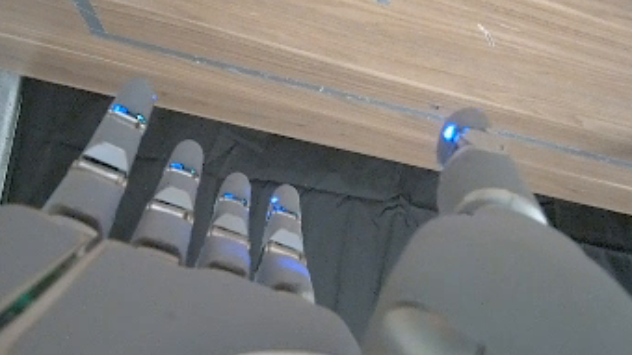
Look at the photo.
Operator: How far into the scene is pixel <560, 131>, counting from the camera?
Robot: I'd estimate 53.1 cm.
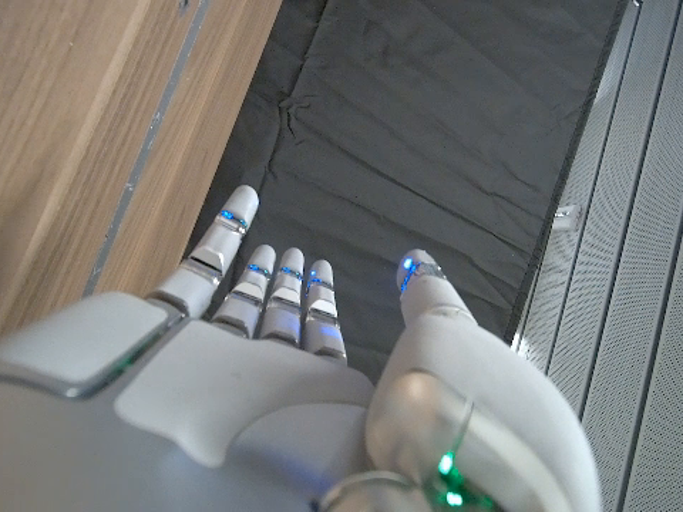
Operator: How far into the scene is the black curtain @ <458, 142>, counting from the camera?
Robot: I'd estimate 81.6 cm.
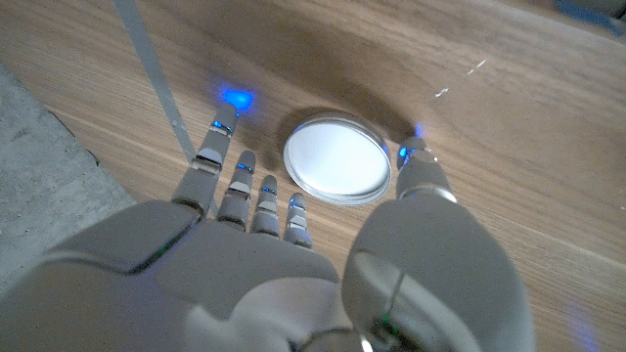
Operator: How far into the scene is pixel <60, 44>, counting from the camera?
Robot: I'd estimate 18.0 cm.
